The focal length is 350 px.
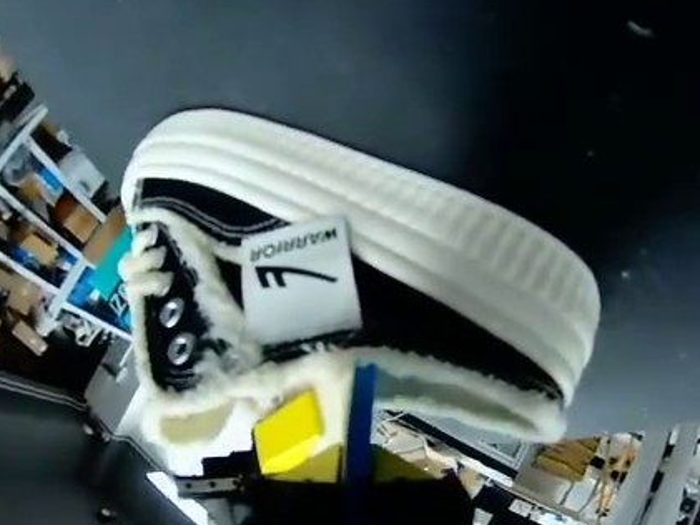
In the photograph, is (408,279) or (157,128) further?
(157,128)

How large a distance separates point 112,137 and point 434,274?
1.010ft

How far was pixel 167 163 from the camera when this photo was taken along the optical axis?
0.136 meters

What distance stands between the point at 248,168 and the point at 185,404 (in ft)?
0.271

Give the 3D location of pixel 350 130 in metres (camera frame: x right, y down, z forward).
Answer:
(0.000, -0.044, 0.110)

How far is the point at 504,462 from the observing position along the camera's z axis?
108.6cm

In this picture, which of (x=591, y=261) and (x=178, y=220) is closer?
(x=591, y=261)

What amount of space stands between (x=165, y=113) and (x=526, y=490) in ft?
9.424

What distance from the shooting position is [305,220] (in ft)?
0.352

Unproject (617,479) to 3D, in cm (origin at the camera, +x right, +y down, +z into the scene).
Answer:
(183.7, 137.7, 148.2)

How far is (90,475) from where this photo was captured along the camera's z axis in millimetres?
2475

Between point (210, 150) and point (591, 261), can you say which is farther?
point (210, 150)

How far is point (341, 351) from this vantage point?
91 millimetres

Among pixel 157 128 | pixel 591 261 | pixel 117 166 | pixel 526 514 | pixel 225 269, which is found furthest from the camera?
pixel 526 514

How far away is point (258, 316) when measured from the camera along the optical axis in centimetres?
10.0

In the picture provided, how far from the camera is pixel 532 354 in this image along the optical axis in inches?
3.29

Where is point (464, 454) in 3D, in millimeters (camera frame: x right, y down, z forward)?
(446, 722, 1137)

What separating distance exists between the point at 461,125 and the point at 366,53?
0.031 meters

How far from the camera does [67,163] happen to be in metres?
1.743

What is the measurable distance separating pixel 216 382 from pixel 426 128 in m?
0.093

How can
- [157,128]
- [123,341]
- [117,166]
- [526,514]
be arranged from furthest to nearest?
[123,341]
[526,514]
[117,166]
[157,128]

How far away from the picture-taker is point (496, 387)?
0.084m

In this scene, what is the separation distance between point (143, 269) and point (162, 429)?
0.219ft
